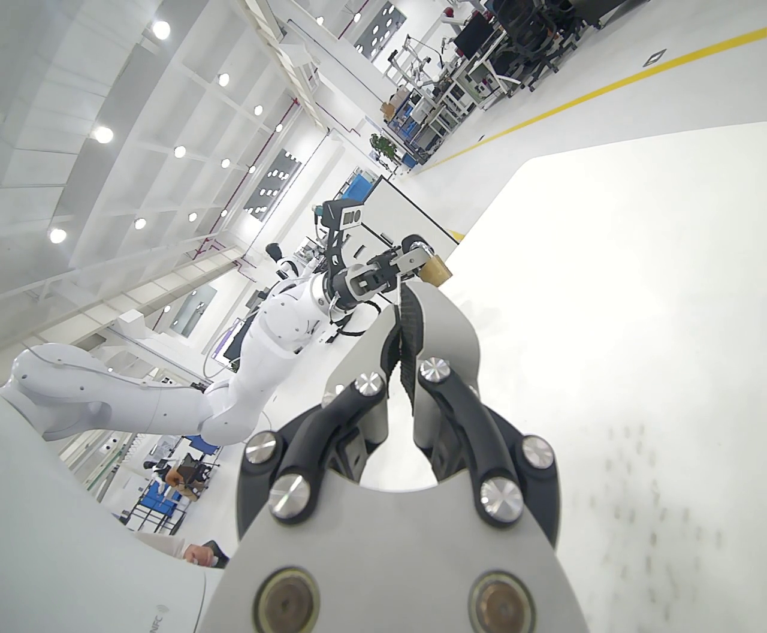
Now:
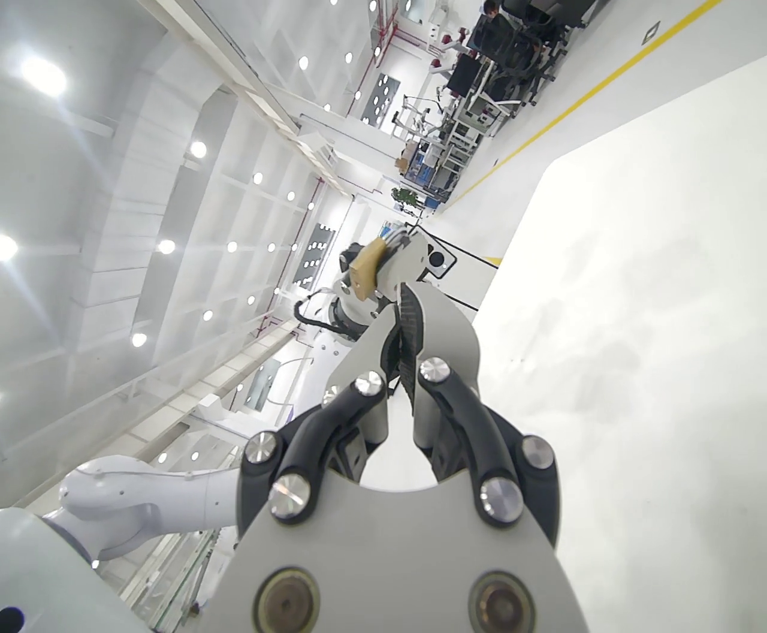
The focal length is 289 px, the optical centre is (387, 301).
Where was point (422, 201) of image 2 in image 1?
[399, 156]
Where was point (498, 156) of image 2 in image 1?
[485, 132]
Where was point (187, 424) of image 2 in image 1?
[103, 336]
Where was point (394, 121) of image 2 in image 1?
[390, 60]
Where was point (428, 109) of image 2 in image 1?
[428, 58]
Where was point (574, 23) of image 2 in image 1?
[591, 21]
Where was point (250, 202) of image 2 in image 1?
[210, 105]
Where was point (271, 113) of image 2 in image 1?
[256, 8]
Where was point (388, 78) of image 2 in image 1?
[394, 9]
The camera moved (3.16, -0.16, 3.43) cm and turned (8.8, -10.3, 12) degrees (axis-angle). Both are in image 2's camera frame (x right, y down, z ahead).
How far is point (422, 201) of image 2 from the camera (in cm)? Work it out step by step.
Same point in image 1: (399, 156)
Lens distortion: small
Corrected for the turn = (399, 156) rotated by (-8.8, 10.3, -12) degrees = (424, 202)
Shift in x = 424 - 422 = 2 px, too small to triangulate
Estimated depth ~ 592.0 cm
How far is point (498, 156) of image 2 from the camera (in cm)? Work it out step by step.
Same point in image 1: (485, 132)
Lens distortion: small
Corrected for the turn = (485, 132) rotated by (-8.8, 10.3, -12) degrees = (503, 157)
Shift in x = 503 - 498 = 5 px, too small to triangulate
Estimated depth ~ 398.0 cm
